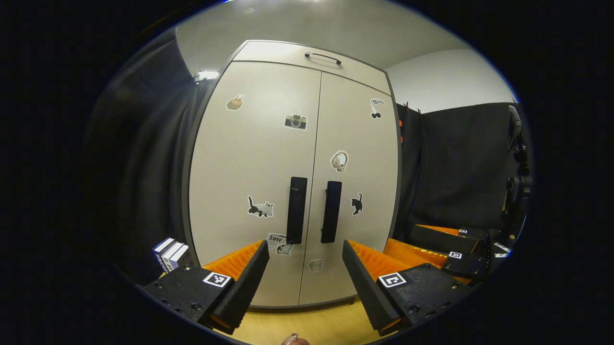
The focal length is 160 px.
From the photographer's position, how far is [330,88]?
1.069ft

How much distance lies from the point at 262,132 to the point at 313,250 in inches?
12.24

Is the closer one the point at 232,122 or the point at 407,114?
the point at 232,122

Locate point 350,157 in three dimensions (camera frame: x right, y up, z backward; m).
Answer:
(0.100, 0.044, -0.331)

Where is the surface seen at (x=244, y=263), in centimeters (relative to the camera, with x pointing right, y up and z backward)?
(-5.0, -8.1, -9.8)

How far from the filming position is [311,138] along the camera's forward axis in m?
0.309

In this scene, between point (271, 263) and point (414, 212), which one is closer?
point (271, 263)

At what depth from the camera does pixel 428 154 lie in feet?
3.007

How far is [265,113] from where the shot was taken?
28.4 centimetres

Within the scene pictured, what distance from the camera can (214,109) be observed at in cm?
25.0

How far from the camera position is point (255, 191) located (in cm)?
27.8

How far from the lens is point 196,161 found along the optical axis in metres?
0.241

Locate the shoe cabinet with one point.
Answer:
(292, 182)

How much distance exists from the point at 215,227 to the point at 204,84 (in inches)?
44.76

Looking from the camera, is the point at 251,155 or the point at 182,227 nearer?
the point at 251,155

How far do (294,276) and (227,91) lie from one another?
1.687 ft

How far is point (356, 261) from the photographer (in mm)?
100

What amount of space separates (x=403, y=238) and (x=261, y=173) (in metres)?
1.263
